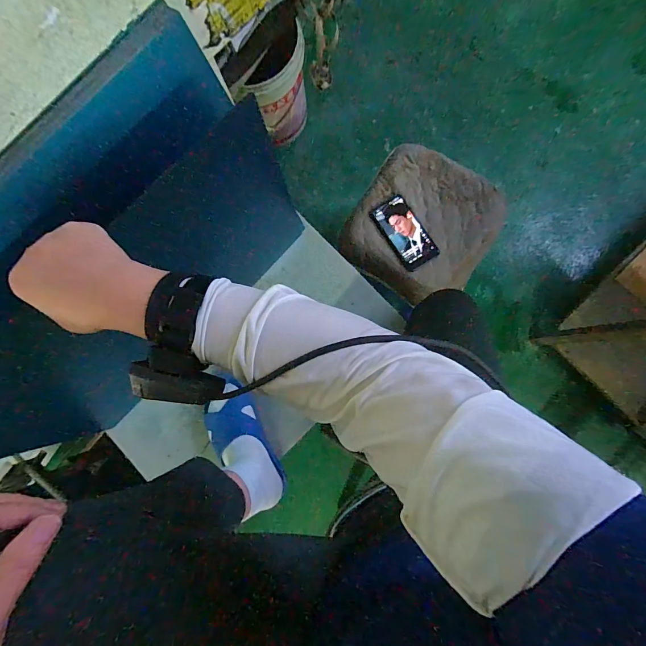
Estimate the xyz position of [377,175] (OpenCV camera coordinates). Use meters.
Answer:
(0.127, -0.340, 0.822)

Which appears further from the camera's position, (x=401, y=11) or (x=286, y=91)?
(x=286, y=91)

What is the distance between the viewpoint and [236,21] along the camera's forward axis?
1.458 ft

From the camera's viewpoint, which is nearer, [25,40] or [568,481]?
[568,481]

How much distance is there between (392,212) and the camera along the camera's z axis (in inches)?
31.34

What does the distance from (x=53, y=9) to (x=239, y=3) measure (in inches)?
8.39

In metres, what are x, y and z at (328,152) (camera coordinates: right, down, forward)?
(0.014, -0.392, 0.818)

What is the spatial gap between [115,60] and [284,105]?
2.749ft

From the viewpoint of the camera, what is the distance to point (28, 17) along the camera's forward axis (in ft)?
0.990

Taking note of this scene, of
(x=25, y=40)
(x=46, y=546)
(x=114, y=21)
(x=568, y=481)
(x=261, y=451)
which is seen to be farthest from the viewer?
(x=261, y=451)

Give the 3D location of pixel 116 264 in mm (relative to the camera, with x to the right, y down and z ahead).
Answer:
(-180, -51, 310)

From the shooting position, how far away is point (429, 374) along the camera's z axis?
22.1 centimetres

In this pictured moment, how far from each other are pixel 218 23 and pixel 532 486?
21.86 inches

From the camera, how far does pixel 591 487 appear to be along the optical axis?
0.485 feet

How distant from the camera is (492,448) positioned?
0.566ft

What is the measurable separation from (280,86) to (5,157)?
0.851m

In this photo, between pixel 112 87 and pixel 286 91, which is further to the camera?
pixel 286 91

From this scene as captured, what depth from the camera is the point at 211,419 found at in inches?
27.18

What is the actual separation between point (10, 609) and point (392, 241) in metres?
0.756

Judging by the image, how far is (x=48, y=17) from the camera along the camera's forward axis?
311mm

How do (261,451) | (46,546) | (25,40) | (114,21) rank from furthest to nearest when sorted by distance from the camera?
(261,451) → (114,21) → (25,40) → (46,546)

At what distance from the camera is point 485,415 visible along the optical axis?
188mm

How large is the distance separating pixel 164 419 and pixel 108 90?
575mm
